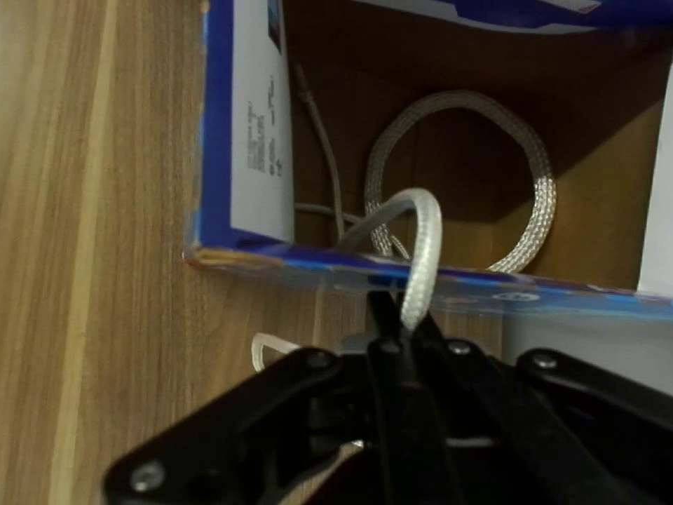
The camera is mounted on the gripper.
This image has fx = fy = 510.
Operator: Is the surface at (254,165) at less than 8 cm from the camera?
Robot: Nope
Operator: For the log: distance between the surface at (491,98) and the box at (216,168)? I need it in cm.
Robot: 32.5 cm
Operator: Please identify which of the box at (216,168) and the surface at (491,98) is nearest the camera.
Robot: The box at (216,168)
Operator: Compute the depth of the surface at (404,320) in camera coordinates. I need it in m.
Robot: 0.148 m
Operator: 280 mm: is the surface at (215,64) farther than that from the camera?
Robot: Nope
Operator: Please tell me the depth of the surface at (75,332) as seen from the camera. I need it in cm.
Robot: 32.1 cm
